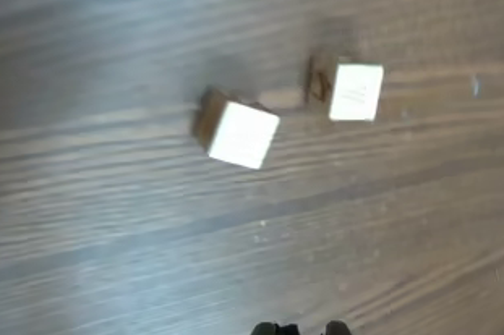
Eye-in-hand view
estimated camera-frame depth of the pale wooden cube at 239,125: 26.2 centimetres
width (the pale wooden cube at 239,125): 4.0 centimetres
